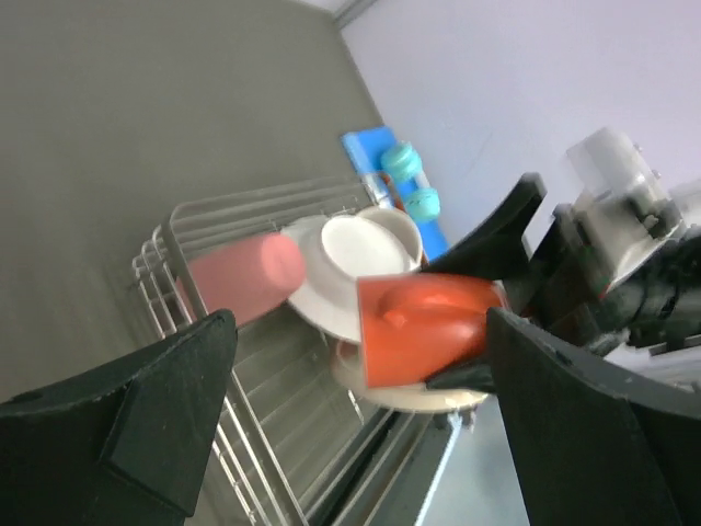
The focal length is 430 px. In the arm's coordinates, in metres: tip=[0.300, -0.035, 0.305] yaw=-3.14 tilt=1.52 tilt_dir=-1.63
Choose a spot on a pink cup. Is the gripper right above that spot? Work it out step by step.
Pink cup: at (252, 274)
Spot straight below the gripper: (64, 443)
Offset right in the image ≈ 0.057 m
Offset up in the image ≈ 0.125 m
Image right, in the arm's axes = (cos(yaw), sin(yaw)) = (cos(-3.14), sin(-3.14)) = (-1.000, -0.002)
Image up, in the arm's axes = (-sin(yaw), cos(yaw)) = (0.002, -1.000)
Move = offset right × image right + offset up × image up = 0.057 × (-1.000, -0.002) + 0.125 × (0.002, -1.000) = (-0.057, -0.125) m
Target = tip + move = (0.300, -0.035) + (-0.057, -0.125) = (0.243, -0.160) m
Distance to move = √((-0.057)² + (-0.125)²) = 0.137 m
Lined up (within 0.02 m)? 0.137 ≥ 0.02, so no
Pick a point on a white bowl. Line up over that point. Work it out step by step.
White bowl: at (344, 249)
Spot straight below the gripper: (64, 443)
Offset right in the image ≈ 0.180 m
Offset up in the image ≈ 0.229 m
Image right, in the arm's axes = (cos(yaw), sin(yaw)) = (cos(-3.14), sin(-3.14)) = (-1.000, -0.002)
Image up, in the arm's axes = (-sin(yaw), cos(yaw)) = (0.002, -1.000)
Move = offset right × image right + offset up × image up = 0.180 × (-1.000, -0.002) + 0.229 × (0.002, -1.000) = (-0.180, -0.229) m
Target = tip + move = (0.300, -0.035) + (-0.180, -0.229) = (0.120, -0.264) m
Distance to move = √((-0.180)² + (-0.229)²) = 0.291 m
Lined up before moving (within 0.02 m)? 0.291 ≥ 0.02, so no
